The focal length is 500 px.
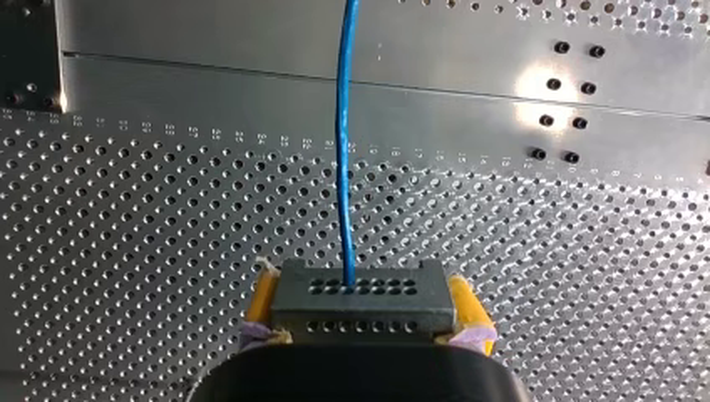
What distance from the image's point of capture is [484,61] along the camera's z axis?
1.399 ft

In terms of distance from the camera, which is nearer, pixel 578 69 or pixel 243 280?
pixel 578 69

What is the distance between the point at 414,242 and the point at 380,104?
0.434 ft

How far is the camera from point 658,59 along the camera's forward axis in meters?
0.427

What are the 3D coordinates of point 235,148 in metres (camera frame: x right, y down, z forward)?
(-0.108, -0.060, 0.448)

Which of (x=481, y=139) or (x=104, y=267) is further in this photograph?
(x=104, y=267)

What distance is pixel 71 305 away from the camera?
495mm

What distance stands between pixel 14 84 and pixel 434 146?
362mm

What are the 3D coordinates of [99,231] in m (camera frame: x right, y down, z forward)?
(-0.240, 0.016, 0.471)

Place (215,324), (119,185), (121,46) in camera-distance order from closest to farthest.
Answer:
1. (121,46)
2. (119,185)
3. (215,324)

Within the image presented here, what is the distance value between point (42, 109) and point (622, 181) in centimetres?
51.2

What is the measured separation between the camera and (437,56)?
425 millimetres

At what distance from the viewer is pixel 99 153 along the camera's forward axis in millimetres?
450

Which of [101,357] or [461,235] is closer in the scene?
[461,235]

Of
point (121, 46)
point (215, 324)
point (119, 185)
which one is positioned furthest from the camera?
point (215, 324)

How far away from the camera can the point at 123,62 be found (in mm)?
425

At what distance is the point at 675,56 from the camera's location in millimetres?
426

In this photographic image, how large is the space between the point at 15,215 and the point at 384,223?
1.114 feet

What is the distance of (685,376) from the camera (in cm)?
52.6

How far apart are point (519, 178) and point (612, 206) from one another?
9.2 cm

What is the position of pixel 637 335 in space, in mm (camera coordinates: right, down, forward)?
(282, 121, 510)

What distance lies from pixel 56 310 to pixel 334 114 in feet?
1.095

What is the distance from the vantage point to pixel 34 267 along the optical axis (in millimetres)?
481
